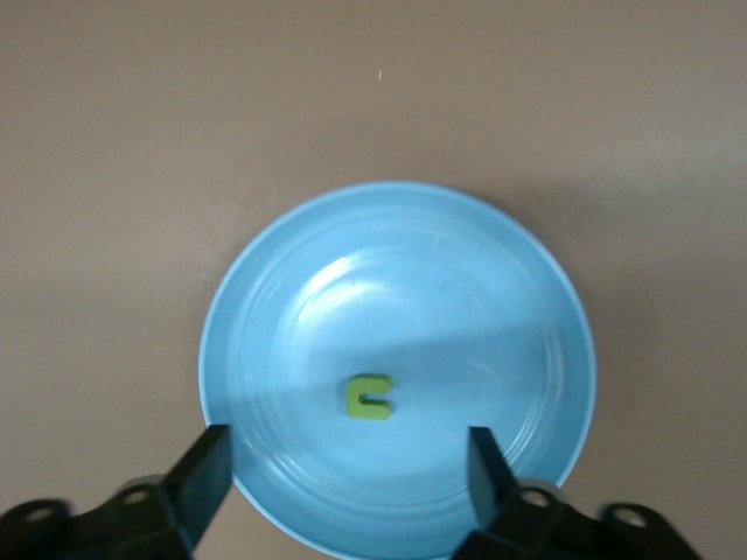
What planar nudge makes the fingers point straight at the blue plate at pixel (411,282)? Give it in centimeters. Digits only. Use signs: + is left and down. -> [-2.8, -5.6]
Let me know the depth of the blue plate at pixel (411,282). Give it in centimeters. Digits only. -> 24.1
